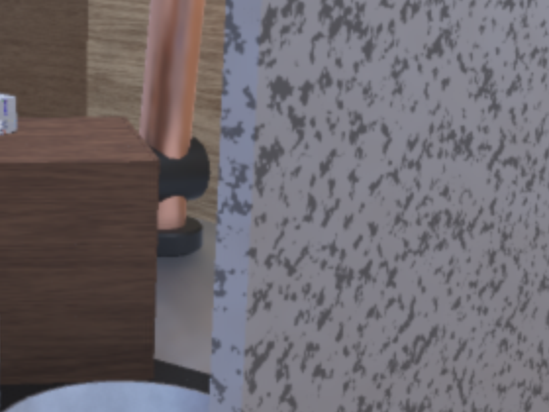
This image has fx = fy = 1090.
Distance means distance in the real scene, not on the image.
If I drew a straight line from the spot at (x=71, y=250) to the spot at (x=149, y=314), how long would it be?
4.3 in.
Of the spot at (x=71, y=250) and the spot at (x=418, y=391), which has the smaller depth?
The spot at (x=418, y=391).
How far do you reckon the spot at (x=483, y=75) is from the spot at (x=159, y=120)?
35.0 in.
